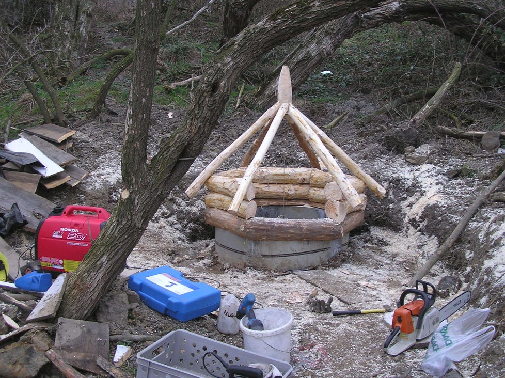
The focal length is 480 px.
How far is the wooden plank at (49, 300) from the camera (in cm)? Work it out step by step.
Endpoints: (66, 273), (30, 322)
True size ≈ 38.4 cm
Apparent size = √((66 - 30)² + (322 - 273)²) = 61 px
Distance from the camera = focal length × true size / apparent size = 480 × 38.4 / 61 = 302.2 cm
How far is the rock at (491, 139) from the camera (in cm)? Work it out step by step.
Endpoints: (490, 130), (490, 151)
True size ≈ 27.2 cm
Apparent size = 151 - 130 = 21 px
Distance from the camera = focal length × true size / apparent size = 480 × 27.2 / 21 = 621.7 cm
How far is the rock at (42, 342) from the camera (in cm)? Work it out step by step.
Endpoints: (35, 332), (52, 347)
True size ≈ 13.7 cm
Apparent size = √((52 - 35)² + (347 - 332)²) = 23 px
Distance from the camera = focal length × true size / apparent size = 480 × 13.7 / 23 = 285.9 cm
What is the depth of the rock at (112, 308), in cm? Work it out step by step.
Endpoints: (113, 292), (113, 330)
True size ≈ 26.5 cm
Apparent size = 330 - 292 = 38 px
Distance from the camera = focal length × true size / apparent size = 480 × 26.5 / 38 = 334.7 cm
